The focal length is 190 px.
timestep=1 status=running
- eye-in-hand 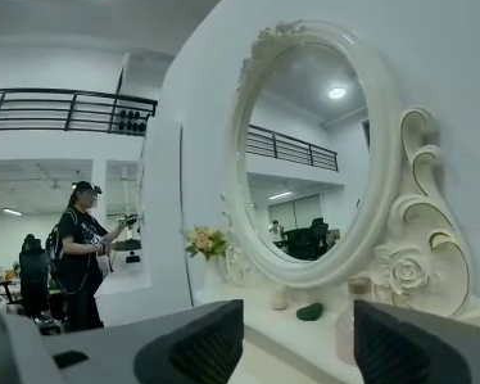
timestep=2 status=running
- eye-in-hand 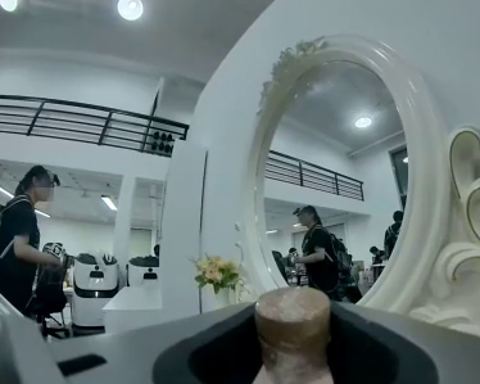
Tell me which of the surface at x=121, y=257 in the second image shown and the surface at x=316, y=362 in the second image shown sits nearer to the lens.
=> The surface at x=316, y=362 in the second image shown.
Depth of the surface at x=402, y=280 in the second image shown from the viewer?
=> 15 centimetres.
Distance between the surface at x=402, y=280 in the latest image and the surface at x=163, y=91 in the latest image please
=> 540 centimetres.
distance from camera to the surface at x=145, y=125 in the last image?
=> 375 centimetres.
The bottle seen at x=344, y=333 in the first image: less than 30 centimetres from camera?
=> Yes.
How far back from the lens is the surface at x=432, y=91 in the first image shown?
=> 19 centimetres.
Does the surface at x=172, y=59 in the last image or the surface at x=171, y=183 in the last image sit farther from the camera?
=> The surface at x=172, y=59 in the last image.
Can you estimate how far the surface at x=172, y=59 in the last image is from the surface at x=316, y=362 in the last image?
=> 521 centimetres.
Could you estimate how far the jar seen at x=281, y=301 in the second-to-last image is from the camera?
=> 37 centimetres.
